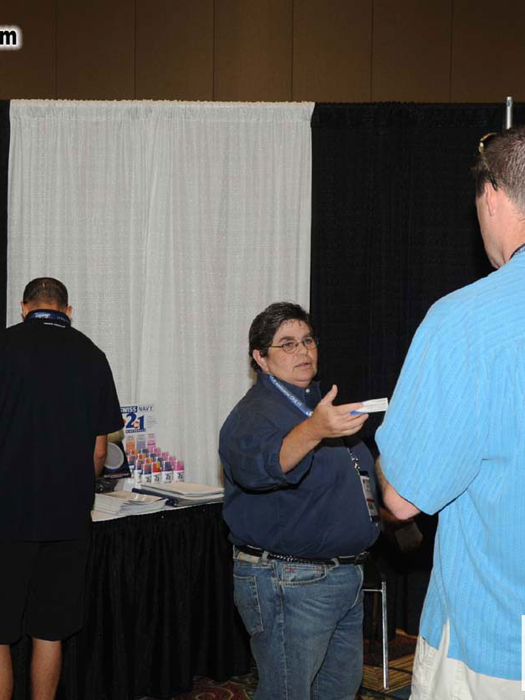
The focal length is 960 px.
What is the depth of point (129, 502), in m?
3.771
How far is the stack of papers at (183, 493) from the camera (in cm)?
387.3
